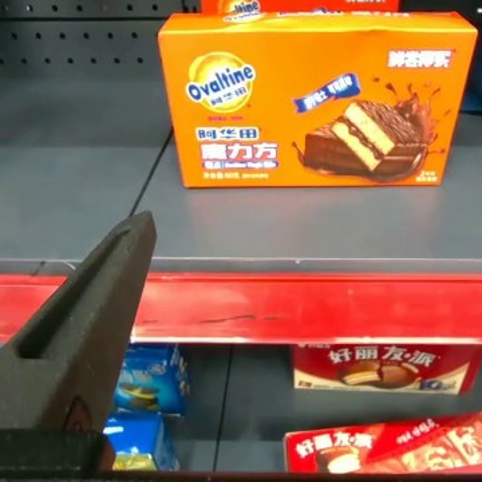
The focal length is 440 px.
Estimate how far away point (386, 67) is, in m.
0.266
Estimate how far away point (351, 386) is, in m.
0.613
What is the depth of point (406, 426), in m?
0.483
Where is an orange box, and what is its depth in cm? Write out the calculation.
Location: (319, 99)
Edges: (169, 99), (459, 99)
Size in pixels = 459 - 169 = 290 px
True size: about 18.0 cm
Distance = focal length * true size / size in pixels = 440 * 18.0 / 290 = 27.3 cm
